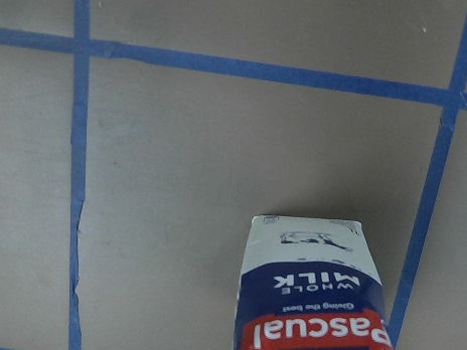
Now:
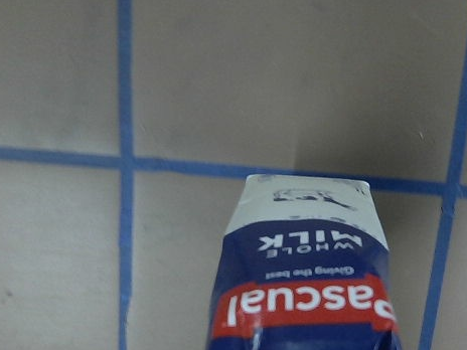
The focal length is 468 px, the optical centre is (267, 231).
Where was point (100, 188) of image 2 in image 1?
[50, 74]
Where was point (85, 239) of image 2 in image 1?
[33, 133]
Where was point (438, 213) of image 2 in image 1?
[432, 128]
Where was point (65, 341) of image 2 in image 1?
[13, 248]
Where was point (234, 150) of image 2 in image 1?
[203, 37]
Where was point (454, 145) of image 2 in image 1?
[457, 47]
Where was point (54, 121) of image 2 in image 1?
out of view
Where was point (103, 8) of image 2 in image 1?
out of view
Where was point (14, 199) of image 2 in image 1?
out of view
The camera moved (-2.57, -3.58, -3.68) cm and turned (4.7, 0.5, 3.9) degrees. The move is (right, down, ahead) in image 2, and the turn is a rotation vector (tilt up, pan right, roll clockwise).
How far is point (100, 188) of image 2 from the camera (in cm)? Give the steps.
In image 1: (50, 74)
Lens distortion: small
Without the rotation = (50, 74) rotated by (-4.7, -0.5, -3.9) degrees = (41, 130)
Parallax in x = 41 - 100 = -59 px
Pixels from centre = 41 - 267 = -226 px
Depth = (focal length * move right - pixels from centre * move ahead) / parallax = (468 * (-2.57) - (-226) * (-3.68)) / (-59) = (-1202.76 - 831.68) / (-59) = -2034.44 / (-59) = 34.5 cm
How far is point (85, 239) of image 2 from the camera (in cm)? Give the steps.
In image 1: (33, 133)
Lens distortion: small
Without the rotation = (33, 133) rotated by (-4.7, -0.5, -3.9) degrees = (26, 188)
Parallax in x = 26 - 85 = -59 px
Pixels from centre = 26 - 267 = -241 px
Depth = (focal length * move right - pixels from centre * move ahead) / parallax = (468 * (-2.57) - (-241) * (-3.68)) / (-59) = (-1202.76 - 886.88) / (-59) = -2089.64 / (-59) = 35.4 cm
